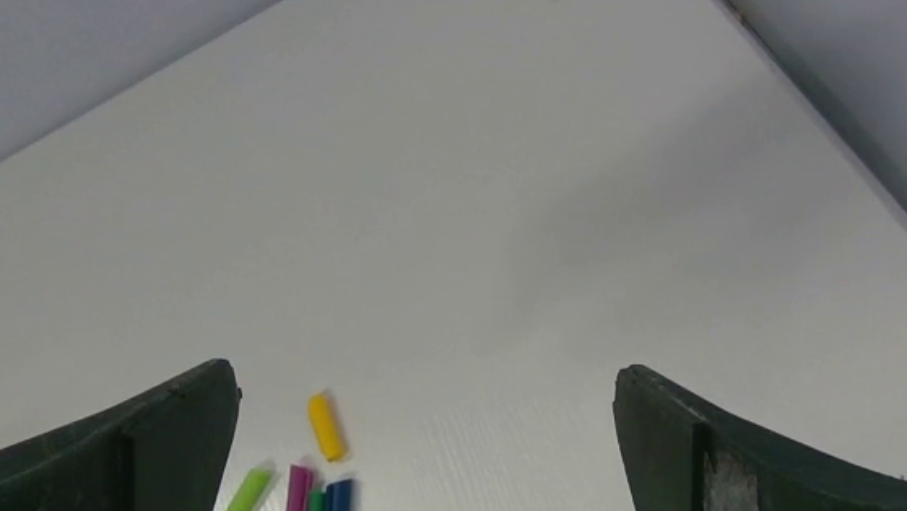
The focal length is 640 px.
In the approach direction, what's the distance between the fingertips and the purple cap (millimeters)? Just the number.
79

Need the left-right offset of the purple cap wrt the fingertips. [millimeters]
87 left

